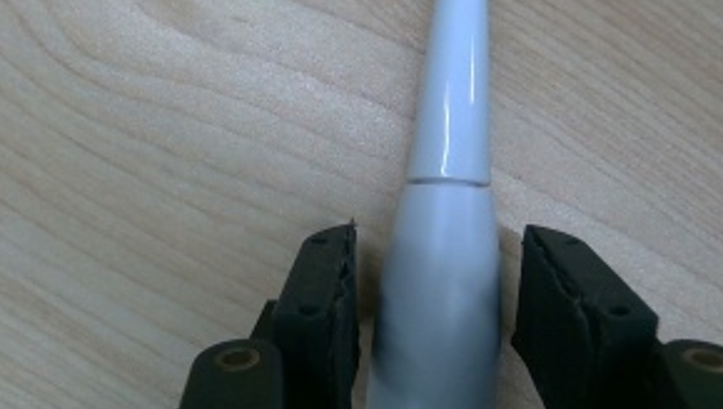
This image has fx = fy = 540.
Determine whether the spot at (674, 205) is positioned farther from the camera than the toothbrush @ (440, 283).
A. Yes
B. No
A
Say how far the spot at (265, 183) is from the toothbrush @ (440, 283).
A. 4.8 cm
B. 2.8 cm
A
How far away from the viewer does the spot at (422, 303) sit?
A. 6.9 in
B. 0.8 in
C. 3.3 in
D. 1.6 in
C
